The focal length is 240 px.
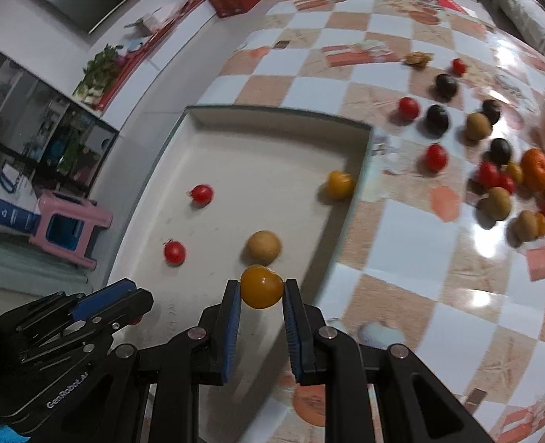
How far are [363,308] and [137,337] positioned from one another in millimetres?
234

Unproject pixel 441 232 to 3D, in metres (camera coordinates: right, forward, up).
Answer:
(0.132, 0.154, -0.008)

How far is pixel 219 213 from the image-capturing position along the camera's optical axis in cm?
22.1

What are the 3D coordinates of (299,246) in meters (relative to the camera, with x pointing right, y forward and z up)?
(0.022, 0.187, -0.019)

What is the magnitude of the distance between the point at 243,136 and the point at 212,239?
0.113 meters

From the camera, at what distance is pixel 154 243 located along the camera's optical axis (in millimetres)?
241

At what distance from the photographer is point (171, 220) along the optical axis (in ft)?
0.791

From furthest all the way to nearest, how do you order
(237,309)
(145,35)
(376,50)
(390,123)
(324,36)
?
(145,35)
(324,36)
(376,50)
(390,123)
(237,309)

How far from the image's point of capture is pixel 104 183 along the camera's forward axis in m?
1.318

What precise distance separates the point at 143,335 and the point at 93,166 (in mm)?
1611

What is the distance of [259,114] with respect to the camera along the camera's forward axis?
0.213 m

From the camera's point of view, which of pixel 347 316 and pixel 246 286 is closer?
pixel 246 286

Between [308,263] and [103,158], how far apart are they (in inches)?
67.64

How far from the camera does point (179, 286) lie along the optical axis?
21.2 centimetres

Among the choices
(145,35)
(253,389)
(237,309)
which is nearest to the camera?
(237,309)

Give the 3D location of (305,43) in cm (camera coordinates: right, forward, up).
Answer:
(5.0, 26.6, 24.9)

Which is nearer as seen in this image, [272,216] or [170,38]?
[272,216]

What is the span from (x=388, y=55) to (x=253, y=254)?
28.0cm

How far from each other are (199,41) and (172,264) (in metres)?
2.027

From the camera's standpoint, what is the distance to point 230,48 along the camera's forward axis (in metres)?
1.282

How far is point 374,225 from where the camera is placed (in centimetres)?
17.5

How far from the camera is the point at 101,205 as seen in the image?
1.265 m

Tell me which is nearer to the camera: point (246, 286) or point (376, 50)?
point (246, 286)
